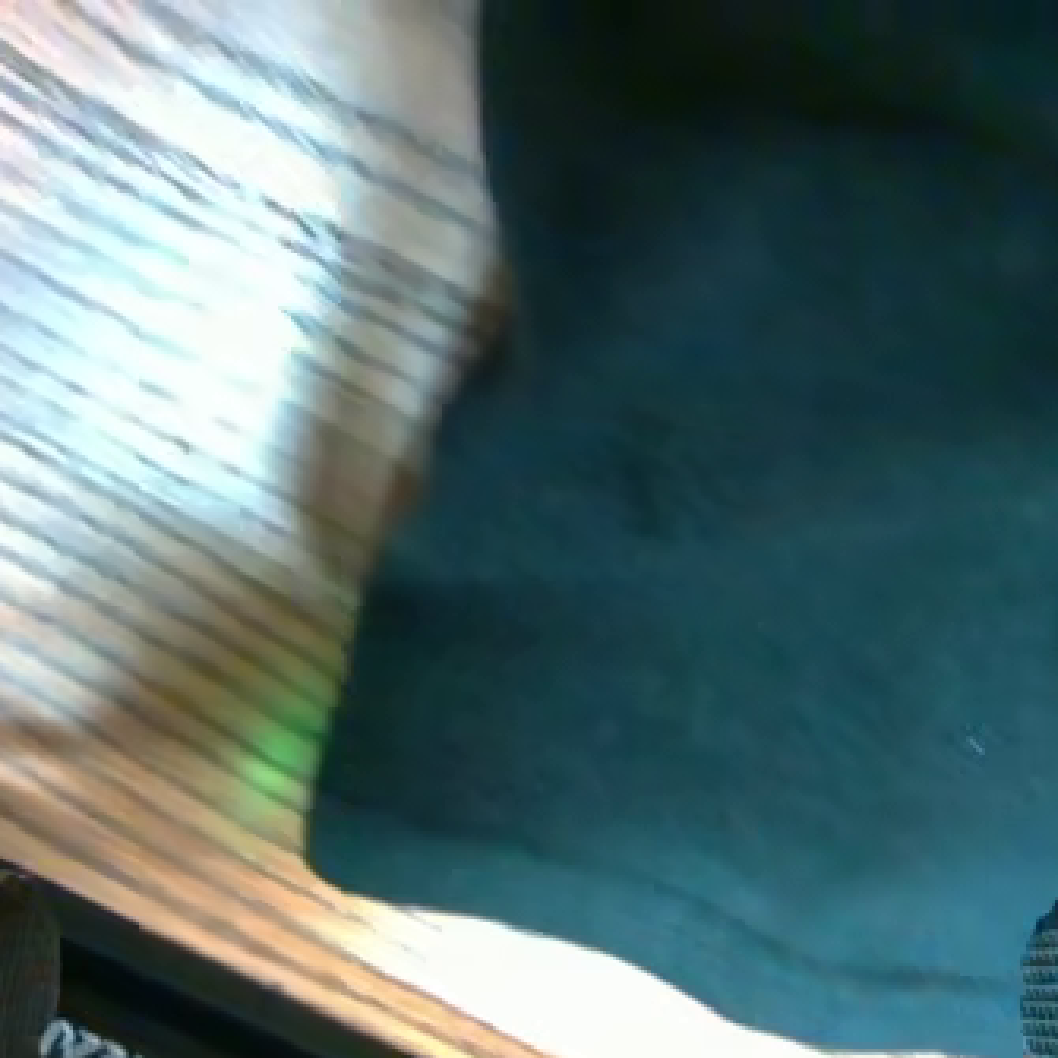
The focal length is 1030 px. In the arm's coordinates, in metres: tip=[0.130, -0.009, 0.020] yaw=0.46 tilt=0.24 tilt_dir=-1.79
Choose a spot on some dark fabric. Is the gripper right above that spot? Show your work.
Dark fabric: pixel (967, 573)
Where the gripper would land: (583, 682)
Offset right in the image ≈ 0.039 m
Offset up in the image ≈ 0.022 m
Image right, in the arm's axes = (cos(yaw), sin(yaw)) = (cos(0.46), sin(0.46)) = (0.896, 0.444)
Image up, in the arm's axes = (-sin(yaw), cos(yaw)) = (-0.444, 0.896)
Move = offset right · image right + offset up · image up = 0.039 · (0.896, 0.444) + 0.022 · (-0.444, 0.896) = (0.025, 0.037) m
Target = tip + move = (0.130, -0.009) + (0.025, 0.037) = (0.155, 0.028) m
Distance to move = √(0.025² + 0.037²) = 0.045 m
Lined up (within 0.02 m)? 0.045 ≥ 0.02, so no
